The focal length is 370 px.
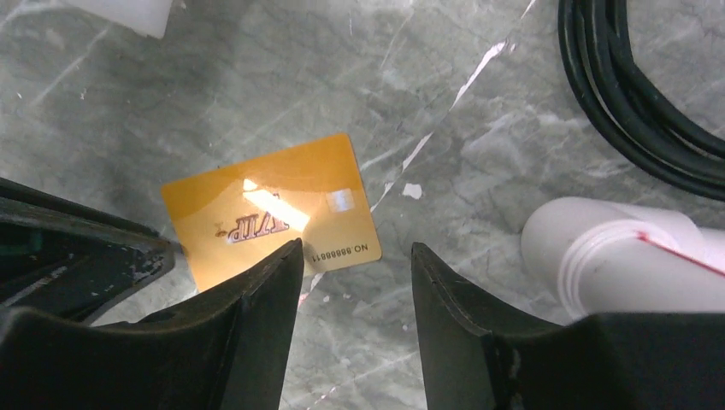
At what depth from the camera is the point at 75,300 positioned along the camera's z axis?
0.12 meters

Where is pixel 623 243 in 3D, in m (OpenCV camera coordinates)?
(0.065, 0.010, 0.094)

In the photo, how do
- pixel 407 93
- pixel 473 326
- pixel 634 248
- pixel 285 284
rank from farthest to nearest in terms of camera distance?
pixel 407 93, pixel 285 284, pixel 634 248, pixel 473 326

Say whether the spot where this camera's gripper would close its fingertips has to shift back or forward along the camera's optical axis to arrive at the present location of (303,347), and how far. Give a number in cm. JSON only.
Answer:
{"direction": "forward", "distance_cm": 1.9}

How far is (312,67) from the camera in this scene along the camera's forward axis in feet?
0.46

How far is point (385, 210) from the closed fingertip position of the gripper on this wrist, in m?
0.02

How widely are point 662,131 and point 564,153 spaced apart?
0.03m

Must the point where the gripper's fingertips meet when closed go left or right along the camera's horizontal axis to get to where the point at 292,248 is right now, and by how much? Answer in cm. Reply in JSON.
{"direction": "left", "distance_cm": 2.2}

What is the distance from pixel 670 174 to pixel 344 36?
126 millimetres

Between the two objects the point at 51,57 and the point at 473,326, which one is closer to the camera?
the point at 473,326

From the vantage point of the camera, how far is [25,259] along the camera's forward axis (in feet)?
0.35

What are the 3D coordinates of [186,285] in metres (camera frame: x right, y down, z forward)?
(-0.083, 0.038, 0.168)

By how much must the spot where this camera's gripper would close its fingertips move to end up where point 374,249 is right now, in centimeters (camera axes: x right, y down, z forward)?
(0.8, 0.1, 0.5)

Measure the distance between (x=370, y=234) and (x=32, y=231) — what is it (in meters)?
0.11

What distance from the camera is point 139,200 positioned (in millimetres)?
161

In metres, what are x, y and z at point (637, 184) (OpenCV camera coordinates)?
(0.101, -0.007, 0.138)

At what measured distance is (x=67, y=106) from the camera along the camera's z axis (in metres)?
0.15

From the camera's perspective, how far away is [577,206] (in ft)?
0.40

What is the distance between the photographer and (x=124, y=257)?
13.3 cm

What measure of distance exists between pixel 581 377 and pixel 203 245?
15.7 centimetres

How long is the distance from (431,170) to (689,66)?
9.6 centimetres

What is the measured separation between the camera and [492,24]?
0.433 ft

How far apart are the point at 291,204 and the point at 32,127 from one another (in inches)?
4.68

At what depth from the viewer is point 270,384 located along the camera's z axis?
10.4 centimetres

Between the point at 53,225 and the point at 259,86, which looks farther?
the point at 259,86

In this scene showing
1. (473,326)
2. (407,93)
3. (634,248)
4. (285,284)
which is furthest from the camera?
(407,93)
